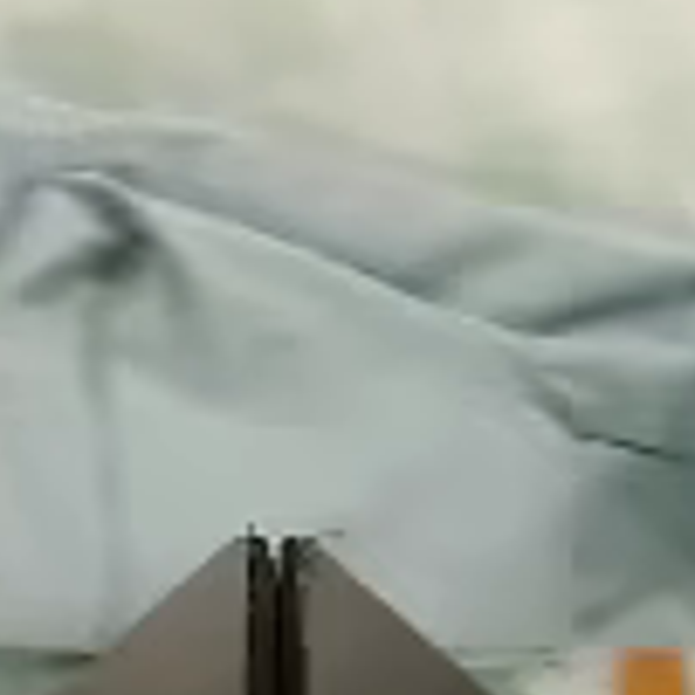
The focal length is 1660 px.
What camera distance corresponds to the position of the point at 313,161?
567 millimetres

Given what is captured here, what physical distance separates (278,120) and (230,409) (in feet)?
0.330

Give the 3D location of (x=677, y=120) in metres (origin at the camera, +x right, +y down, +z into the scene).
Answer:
(0.129, -0.089, 0.650)

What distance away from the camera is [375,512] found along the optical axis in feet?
1.866

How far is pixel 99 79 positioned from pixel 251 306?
0.293 feet

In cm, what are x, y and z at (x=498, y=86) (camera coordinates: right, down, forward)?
(5.6, -9.6, 60.9)

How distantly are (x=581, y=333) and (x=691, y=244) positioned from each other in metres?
0.065

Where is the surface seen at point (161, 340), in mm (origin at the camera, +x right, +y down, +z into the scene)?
(-60, -2, 534)

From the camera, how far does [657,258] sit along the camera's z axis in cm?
63.9

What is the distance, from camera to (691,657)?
630 millimetres

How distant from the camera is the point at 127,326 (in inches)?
20.81

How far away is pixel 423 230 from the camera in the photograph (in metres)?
0.587

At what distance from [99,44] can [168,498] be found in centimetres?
14.8

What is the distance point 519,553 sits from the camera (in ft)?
1.957

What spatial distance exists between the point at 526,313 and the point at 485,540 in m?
0.084

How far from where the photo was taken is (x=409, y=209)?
1.918 ft

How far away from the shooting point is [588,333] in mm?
621

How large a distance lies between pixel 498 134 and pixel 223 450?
16.1 centimetres
